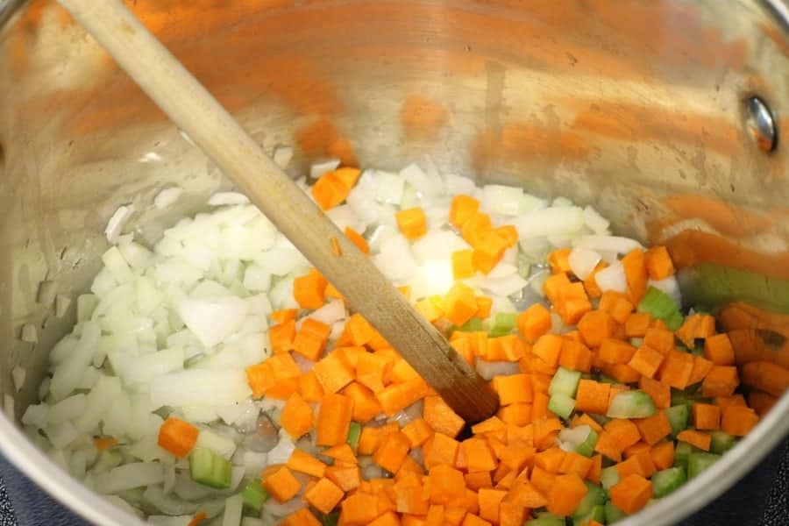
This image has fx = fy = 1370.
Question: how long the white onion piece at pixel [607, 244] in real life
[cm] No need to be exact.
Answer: 2 cm

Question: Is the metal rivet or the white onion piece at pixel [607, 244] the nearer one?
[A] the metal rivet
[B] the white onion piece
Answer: A

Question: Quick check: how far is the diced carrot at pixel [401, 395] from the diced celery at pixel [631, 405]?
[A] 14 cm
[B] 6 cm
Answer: B

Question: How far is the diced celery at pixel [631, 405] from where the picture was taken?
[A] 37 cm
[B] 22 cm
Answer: A

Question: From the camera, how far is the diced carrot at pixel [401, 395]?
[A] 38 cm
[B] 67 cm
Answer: A

